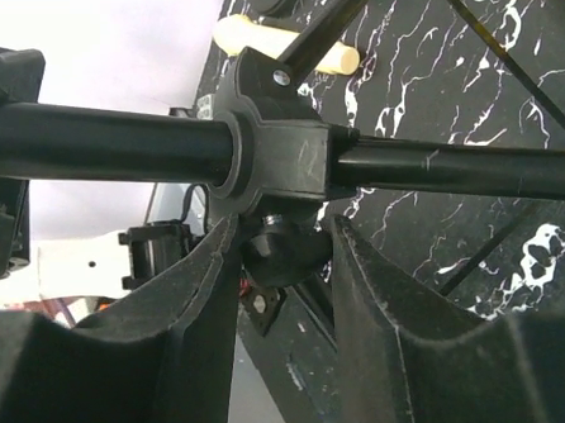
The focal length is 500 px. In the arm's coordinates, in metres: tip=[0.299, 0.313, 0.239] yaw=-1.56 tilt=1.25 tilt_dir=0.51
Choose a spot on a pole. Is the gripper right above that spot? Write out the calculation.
Pole: pixel (378, 162)
Spot straight below the gripper: (288, 226)
Error right in the picture ≈ 0.030 m
Error up in the picture ≈ 0.018 m
Picture right, in the arm's axes = (cos(yaw), sin(yaw)) = (cos(-1.56), sin(-1.56)) = (0.011, -1.000)
Picture up, in the arm's axes = (-sin(yaw), cos(yaw)) = (1.000, 0.011)
Move = error right × picture right + error up × picture up = 0.030 × (0.011, -1.000) + 0.018 × (1.000, 0.011) = (0.018, -0.030) m
New position = tip + move = (0.299, 0.313) + (0.018, -0.030) = (0.317, 0.283) m
Distance to move = √(0.018² + (-0.030)²) = 0.035 m
Lined up (within 0.02 m)? 0.035 ≥ 0.02, so no
